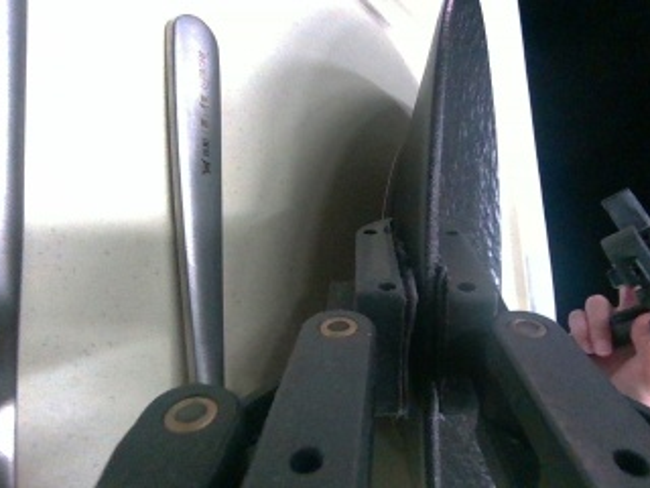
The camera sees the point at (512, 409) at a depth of 6.1 centimeters.
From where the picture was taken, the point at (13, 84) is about 7.5 centimeters away.
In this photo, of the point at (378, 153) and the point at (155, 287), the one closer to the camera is the point at (155, 287).
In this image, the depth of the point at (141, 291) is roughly 9.1 centimeters.
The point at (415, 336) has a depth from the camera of 8.8 centimeters.
